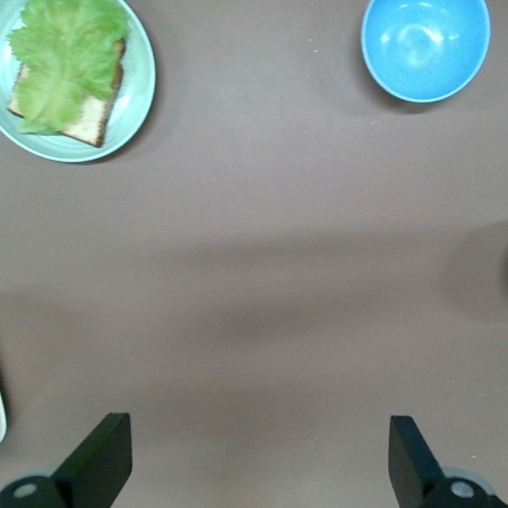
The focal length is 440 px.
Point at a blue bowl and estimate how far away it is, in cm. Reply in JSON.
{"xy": [425, 31], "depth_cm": 49.2}
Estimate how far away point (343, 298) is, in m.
0.56
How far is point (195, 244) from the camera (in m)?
0.54
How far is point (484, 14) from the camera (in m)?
0.46
